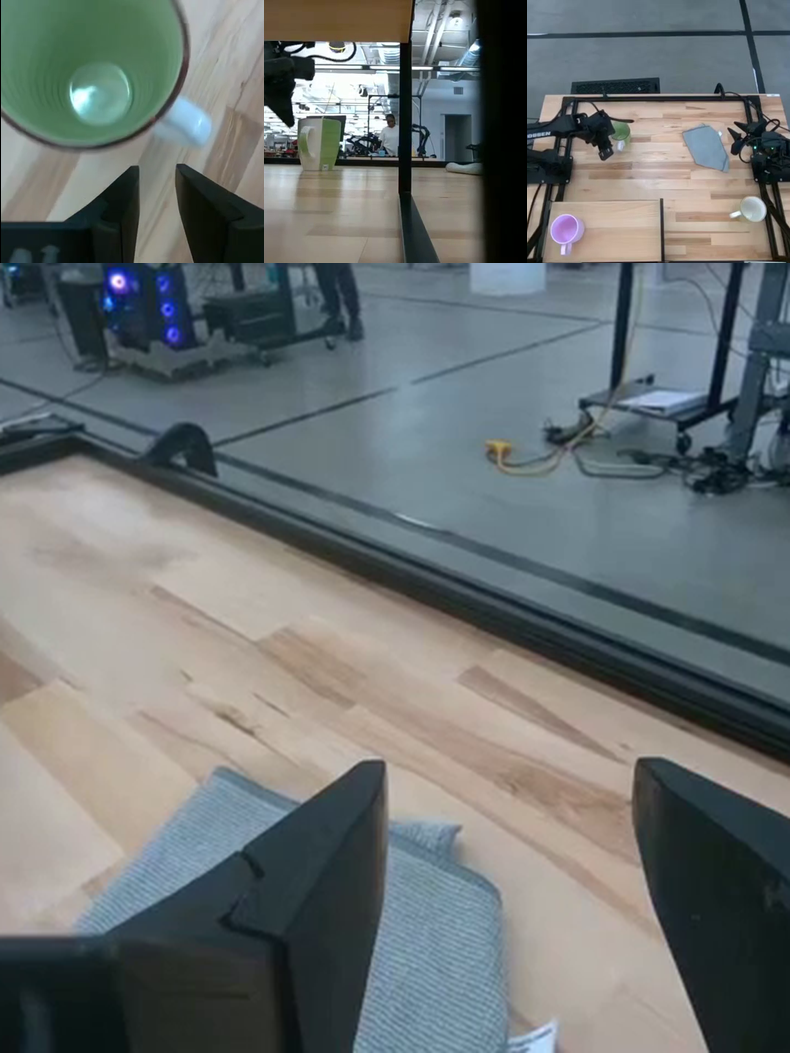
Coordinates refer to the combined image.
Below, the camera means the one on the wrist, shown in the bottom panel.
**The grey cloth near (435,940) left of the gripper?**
yes

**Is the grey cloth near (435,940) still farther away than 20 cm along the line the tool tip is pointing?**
no

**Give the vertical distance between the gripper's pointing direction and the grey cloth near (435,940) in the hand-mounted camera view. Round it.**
down: 12 cm

